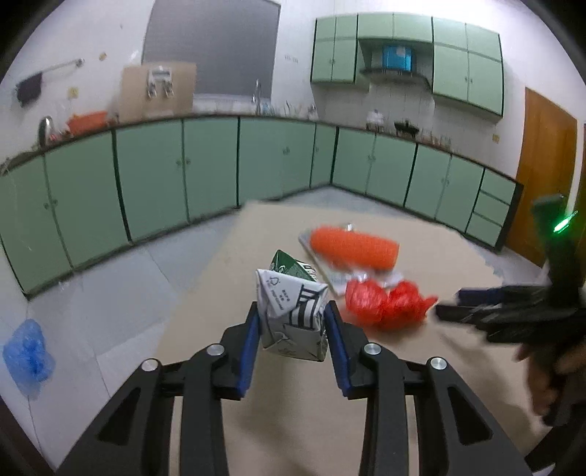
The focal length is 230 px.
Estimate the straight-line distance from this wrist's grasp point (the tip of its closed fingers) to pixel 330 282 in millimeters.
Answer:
155

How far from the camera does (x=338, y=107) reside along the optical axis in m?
2.559

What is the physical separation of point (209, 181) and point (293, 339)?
150.0cm

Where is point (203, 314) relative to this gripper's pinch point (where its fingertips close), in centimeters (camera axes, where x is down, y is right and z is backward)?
(3.7, -9.7, -9.2)

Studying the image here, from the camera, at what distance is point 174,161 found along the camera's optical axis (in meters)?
1.145

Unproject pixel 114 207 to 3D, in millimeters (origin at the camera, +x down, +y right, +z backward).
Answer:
(-233, -1005, -949)

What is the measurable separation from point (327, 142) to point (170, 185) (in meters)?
1.709

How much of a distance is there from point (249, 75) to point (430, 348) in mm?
2401

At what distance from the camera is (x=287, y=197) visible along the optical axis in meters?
2.114

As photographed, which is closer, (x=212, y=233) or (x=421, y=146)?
(x=212, y=233)

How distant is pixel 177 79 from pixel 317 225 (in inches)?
58.49

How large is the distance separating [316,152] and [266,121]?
2.528ft

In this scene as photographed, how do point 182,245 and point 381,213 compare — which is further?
point 381,213

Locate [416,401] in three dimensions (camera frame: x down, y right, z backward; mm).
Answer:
(59, 48, -61)

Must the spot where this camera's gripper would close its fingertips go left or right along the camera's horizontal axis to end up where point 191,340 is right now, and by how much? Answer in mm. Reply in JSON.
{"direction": "left", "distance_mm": 100}

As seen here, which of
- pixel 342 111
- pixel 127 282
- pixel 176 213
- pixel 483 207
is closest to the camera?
pixel 127 282

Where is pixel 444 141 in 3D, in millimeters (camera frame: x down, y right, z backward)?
(-1055, 1483, -1644)

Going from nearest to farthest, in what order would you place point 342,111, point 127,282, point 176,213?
point 127,282 → point 176,213 → point 342,111

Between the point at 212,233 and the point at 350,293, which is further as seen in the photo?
the point at 212,233

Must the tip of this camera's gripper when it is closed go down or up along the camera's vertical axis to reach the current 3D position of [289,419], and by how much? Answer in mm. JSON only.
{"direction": "down", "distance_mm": 97}

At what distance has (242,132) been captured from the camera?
142.0 centimetres

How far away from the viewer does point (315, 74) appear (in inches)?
85.85

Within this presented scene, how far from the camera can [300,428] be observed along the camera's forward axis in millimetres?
129

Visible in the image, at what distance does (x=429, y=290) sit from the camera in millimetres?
285

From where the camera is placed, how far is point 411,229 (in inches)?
18.59

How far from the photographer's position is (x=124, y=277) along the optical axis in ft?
3.020

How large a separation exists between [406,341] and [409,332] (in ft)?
0.045
